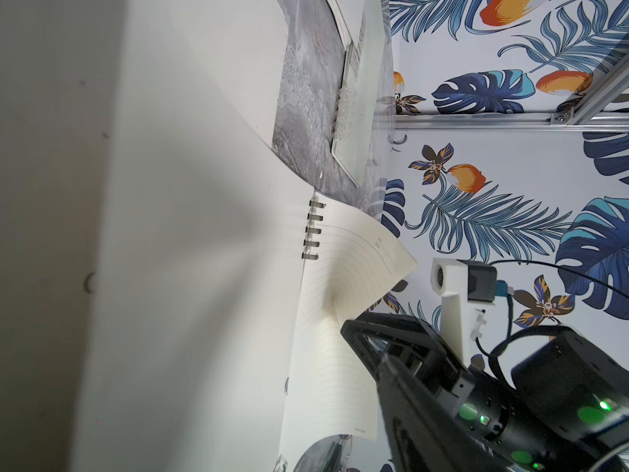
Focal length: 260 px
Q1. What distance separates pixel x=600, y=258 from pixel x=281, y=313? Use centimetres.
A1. roughly 77.9 centimetres

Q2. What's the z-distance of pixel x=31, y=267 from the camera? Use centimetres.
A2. Estimated at 5.6 centimetres.

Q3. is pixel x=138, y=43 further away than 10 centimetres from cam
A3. No.

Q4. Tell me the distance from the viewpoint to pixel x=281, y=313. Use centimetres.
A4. Approximately 18.9 centimetres.

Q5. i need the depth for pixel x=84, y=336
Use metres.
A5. 0.070 metres.

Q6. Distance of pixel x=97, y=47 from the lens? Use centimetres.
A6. I'd say 5.9 centimetres.

